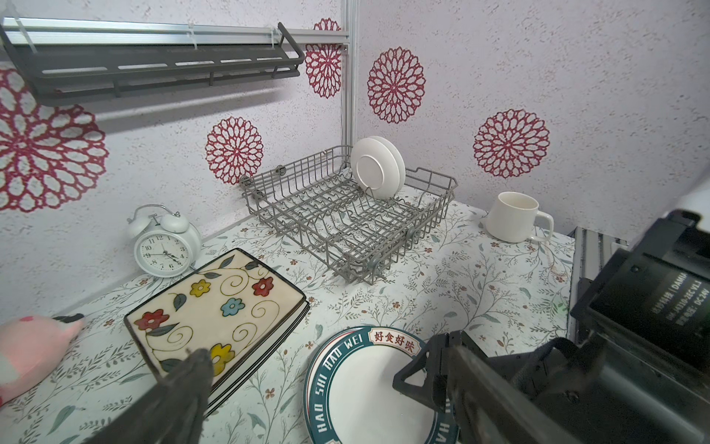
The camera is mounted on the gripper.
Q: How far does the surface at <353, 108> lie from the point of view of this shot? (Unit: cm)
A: 93.7 centimeters.
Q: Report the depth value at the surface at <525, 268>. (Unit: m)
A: 0.529 meters.
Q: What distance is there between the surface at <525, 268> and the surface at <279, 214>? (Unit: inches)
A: 24.0 inches.
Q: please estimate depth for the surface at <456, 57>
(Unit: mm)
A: 675 millimeters.
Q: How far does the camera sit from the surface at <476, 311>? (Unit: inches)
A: 17.6 inches.
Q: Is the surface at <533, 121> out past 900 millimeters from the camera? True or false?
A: False.
